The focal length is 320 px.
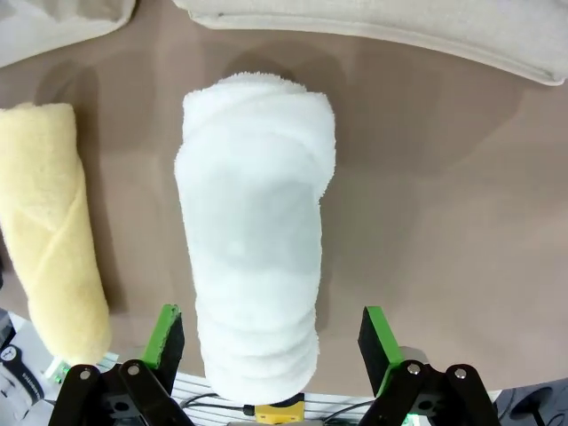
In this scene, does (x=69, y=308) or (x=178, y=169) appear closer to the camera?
(x=178, y=169)

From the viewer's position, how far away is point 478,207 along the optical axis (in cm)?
20.3

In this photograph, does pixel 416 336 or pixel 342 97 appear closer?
pixel 342 97

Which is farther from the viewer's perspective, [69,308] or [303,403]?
[303,403]

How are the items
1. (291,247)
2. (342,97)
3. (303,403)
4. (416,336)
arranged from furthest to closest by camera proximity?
(303,403) → (416,336) → (342,97) → (291,247)

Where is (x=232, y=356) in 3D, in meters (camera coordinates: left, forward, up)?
(0.033, 0.192, -0.087)

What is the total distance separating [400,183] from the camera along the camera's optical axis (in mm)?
205

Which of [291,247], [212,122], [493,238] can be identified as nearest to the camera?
[212,122]

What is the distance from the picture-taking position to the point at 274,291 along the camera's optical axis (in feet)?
0.568

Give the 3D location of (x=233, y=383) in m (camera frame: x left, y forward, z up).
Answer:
(0.034, 0.199, -0.112)

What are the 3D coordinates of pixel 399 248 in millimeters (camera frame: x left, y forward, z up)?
(-84, 224, -21)

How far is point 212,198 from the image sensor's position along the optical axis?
0.480ft

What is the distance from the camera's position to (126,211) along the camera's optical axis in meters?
0.242

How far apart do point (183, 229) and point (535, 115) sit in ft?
0.908

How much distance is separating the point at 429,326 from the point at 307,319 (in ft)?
0.424

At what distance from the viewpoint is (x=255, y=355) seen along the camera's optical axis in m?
0.190

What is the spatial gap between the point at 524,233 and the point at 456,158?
0.303 feet

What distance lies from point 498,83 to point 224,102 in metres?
0.176

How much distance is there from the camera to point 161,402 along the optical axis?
7.6 cm

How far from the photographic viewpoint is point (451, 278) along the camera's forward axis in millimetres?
229

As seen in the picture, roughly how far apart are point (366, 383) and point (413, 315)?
0.099 m

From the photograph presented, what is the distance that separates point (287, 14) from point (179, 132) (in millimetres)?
107

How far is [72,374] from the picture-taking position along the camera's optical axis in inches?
3.14
